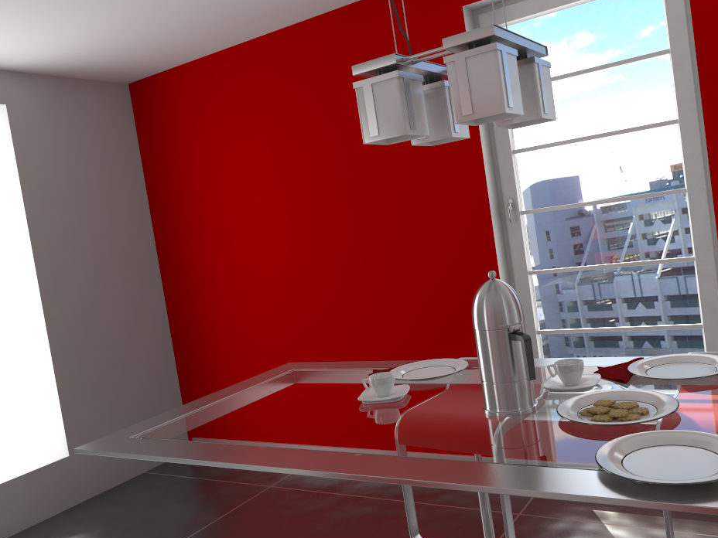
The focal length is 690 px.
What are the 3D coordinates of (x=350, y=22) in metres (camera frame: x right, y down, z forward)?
(-0.05, -1.34, 3.72)

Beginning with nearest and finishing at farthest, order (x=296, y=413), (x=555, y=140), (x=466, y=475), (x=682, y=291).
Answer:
(x=466, y=475) → (x=296, y=413) → (x=682, y=291) → (x=555, y=140)

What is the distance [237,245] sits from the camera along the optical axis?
4394mm

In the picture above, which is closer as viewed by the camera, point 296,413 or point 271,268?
point 296,413

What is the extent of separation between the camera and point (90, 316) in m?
4.35

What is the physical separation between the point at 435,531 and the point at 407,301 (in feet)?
3.97

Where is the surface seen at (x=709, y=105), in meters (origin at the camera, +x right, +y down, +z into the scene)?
(1.46, -0.68, 2.84)

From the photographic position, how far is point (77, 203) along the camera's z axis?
4340 millimetres

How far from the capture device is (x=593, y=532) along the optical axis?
286cm

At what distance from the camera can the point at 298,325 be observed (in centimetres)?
421

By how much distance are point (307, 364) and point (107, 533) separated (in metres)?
2.15

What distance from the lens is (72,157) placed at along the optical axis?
14.2 feet

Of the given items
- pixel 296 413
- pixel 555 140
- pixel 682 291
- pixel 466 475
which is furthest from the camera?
pixel 555 140

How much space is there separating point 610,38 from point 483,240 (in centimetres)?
111

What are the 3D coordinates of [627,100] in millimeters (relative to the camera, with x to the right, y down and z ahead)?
(1231, -773, 3123)

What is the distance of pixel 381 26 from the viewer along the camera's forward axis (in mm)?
3617

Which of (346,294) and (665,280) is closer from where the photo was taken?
(665,280)

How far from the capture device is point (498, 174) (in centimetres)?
351

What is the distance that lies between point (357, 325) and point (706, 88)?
2.15m

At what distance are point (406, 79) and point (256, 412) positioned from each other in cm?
88

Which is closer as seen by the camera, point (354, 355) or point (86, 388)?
point (354, 355)

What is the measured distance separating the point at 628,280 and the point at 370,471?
243 cm

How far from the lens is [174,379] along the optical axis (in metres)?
4.85
